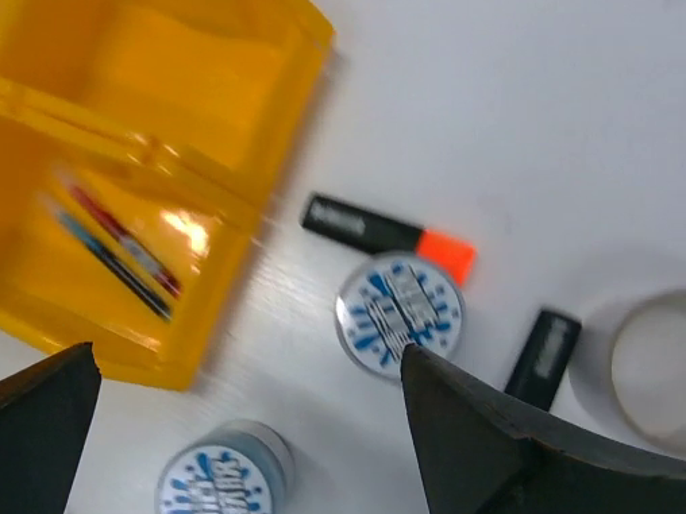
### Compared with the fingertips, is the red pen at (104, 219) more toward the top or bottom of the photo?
top

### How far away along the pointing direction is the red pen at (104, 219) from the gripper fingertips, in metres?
approximately 0.187 metres

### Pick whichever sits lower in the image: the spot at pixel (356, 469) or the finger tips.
the spot at pixel (356, 469)

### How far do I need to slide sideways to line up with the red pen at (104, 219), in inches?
left: 4.2 inches

